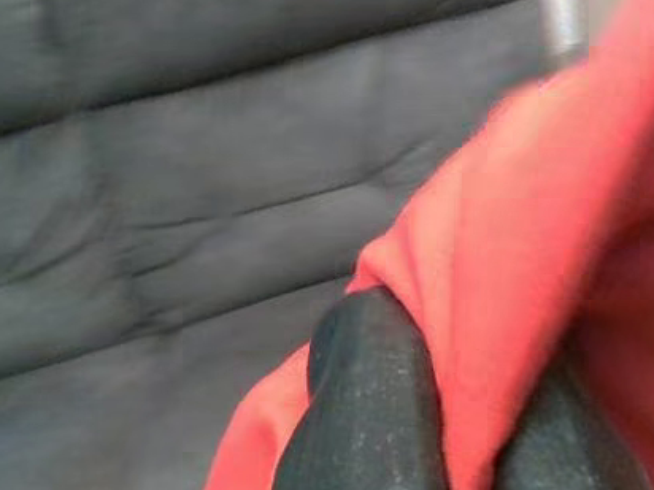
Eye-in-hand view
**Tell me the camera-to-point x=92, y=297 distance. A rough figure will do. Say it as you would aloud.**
Ninety-two centimetres

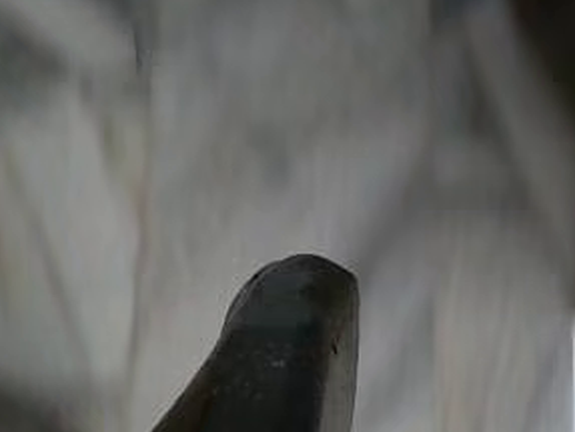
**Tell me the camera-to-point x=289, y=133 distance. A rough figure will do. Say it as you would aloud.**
Eighty centimetres

